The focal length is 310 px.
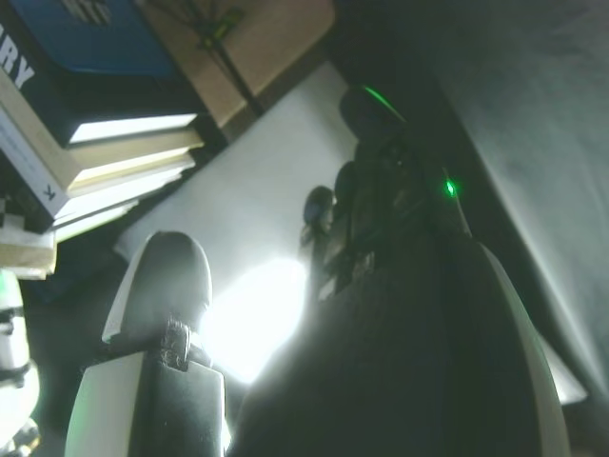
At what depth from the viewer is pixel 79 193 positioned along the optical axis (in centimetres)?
27.2

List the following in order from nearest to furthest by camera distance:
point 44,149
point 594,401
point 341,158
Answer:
point 44,149 → point 341,158 → point 594,401

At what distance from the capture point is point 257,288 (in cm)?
56.2

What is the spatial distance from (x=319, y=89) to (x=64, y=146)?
11.82 inches

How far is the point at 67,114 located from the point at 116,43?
11.6 cm

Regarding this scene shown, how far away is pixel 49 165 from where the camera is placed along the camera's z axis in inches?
10.15

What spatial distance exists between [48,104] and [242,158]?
0.849 ft

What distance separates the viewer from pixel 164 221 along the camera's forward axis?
56.5 cm

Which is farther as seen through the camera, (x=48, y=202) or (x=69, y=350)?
(x=69, y=350)

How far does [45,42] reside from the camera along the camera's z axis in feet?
0.77

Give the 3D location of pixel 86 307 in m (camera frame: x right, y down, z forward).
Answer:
(-0.486, 0.130, 0.629)

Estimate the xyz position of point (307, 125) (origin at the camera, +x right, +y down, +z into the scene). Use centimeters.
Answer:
(-2.4, -16.0, 42.5)

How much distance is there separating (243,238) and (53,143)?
0.30 m

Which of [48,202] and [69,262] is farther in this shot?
[69,262]

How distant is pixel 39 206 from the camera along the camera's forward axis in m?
0.28

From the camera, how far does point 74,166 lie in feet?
0.83

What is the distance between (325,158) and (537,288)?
17.15 inches

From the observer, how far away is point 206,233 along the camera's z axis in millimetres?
548

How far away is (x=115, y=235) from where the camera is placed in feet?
2.01

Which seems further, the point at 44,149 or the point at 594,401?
the point at 594,401

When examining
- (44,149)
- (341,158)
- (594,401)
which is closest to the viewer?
(44,149)

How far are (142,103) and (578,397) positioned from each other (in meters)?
0.91

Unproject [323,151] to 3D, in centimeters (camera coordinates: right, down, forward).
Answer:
(-0.4, -12.6, 43.3)
